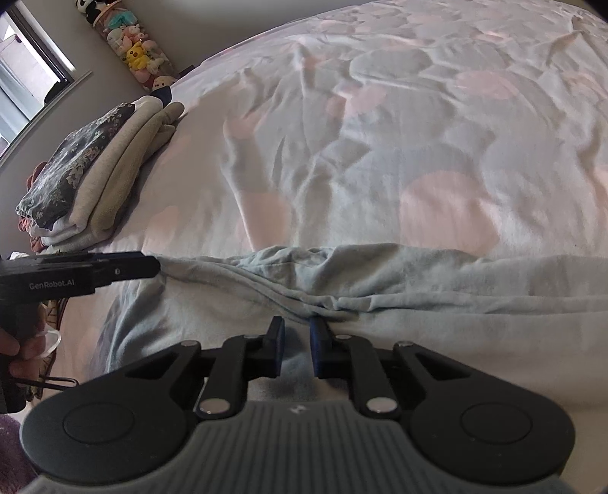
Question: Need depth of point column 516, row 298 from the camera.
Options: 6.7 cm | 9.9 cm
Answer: 9.9 cm

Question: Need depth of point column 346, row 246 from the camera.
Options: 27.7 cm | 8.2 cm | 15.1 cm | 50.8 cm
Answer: 15.1 cm

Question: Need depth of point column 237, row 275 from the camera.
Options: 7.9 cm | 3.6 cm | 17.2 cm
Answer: 17.2 cm

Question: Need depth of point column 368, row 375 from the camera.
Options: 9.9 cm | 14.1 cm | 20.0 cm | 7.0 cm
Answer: 7.0 cm

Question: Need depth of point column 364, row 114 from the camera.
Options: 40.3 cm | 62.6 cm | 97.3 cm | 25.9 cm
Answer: 25.9 cm

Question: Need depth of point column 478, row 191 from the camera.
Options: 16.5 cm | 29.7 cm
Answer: 16.5 cm

